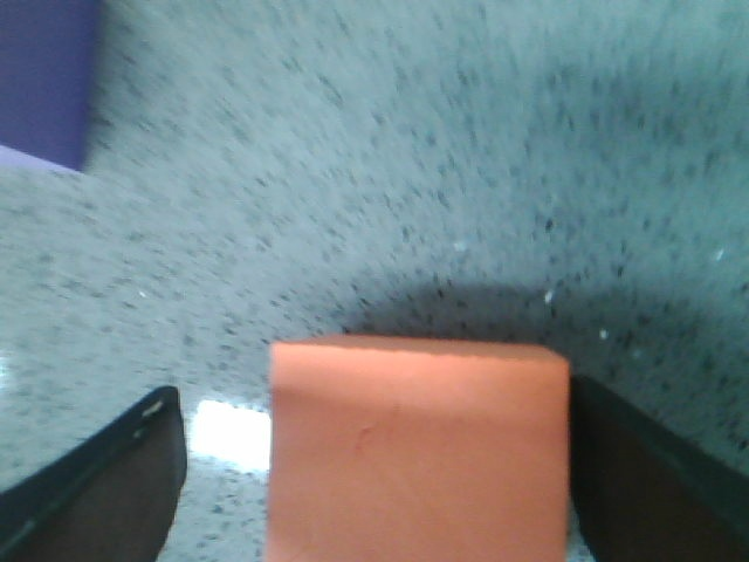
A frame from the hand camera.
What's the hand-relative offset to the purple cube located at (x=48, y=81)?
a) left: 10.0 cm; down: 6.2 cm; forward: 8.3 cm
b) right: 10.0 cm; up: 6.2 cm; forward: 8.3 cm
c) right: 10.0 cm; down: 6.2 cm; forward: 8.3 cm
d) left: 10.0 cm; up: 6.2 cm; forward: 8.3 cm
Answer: d)
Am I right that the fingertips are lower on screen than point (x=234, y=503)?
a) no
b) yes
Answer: a)
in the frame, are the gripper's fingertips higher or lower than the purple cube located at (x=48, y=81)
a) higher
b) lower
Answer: b)
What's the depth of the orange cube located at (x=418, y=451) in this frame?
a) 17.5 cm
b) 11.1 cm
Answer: b)
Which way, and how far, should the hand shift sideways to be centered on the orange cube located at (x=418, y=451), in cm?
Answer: Right: 0.6 cm.
